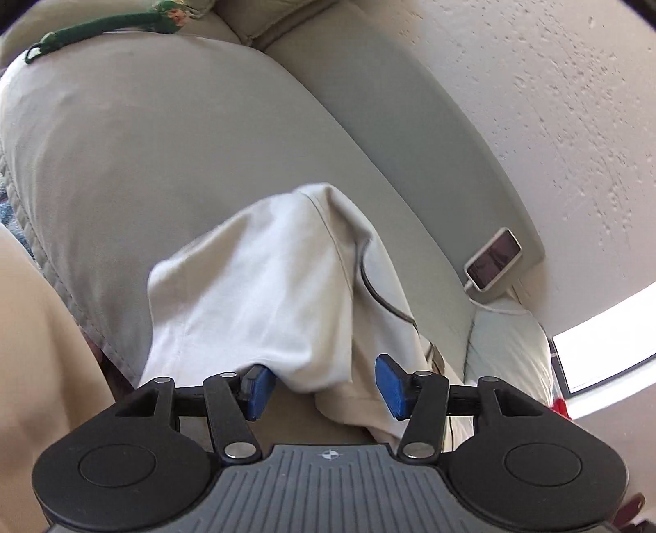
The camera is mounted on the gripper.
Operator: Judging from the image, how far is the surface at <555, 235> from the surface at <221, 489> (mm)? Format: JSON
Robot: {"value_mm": 928}
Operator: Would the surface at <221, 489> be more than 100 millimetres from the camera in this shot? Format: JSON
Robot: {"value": false}
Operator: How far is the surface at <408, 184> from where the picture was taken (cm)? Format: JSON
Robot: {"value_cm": 62.7}
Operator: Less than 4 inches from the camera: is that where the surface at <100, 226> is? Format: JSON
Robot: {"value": false}
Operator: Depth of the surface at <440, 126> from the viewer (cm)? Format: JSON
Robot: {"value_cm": 58.5}
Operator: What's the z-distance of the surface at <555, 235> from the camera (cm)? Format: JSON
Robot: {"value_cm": 68.0}
